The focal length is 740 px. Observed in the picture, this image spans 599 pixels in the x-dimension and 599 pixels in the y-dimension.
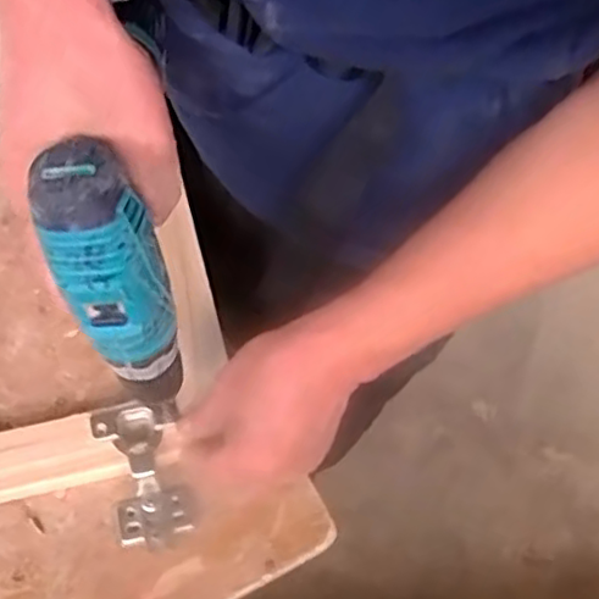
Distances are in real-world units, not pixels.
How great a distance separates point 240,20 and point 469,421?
3.659ft

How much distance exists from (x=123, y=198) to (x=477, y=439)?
117.6 cm

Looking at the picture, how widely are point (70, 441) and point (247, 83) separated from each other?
258mm

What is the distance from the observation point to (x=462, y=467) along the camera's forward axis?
1359mm

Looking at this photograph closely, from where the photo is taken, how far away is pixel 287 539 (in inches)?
19.24

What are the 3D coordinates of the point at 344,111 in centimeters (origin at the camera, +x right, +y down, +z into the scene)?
(2.3, -9.7, 41.8)

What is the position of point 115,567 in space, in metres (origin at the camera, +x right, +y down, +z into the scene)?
(-0.124, 0.181, 0.470)

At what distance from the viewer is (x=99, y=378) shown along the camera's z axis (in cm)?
55.2

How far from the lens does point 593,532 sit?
4.371 ft

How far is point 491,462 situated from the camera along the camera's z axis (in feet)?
4.483

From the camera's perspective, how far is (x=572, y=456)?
139.8cm

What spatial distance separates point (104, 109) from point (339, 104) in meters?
0.134

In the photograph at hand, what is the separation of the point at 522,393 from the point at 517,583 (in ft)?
1.161

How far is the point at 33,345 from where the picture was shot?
1.829ft

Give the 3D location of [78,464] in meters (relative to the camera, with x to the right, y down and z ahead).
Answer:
(-0.154, 0.115, 0.493)

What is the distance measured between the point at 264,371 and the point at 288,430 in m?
0.039

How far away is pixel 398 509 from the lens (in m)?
1.323

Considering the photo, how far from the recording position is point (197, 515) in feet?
1.593
